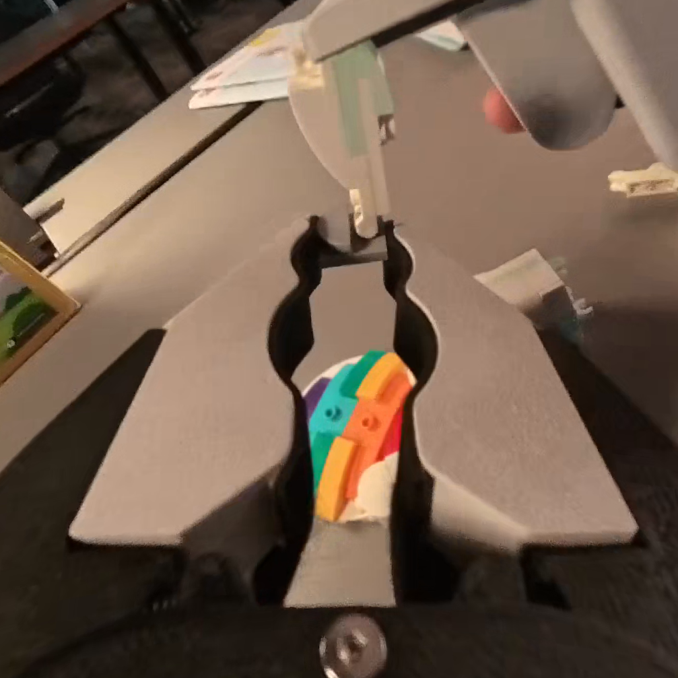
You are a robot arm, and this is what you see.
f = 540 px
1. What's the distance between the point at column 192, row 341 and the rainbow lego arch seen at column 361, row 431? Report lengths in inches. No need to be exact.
4
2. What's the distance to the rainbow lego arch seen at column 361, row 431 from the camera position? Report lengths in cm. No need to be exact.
19
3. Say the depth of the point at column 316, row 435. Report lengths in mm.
198
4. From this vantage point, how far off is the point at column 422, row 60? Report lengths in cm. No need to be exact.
36
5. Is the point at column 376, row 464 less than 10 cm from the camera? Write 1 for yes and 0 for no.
0
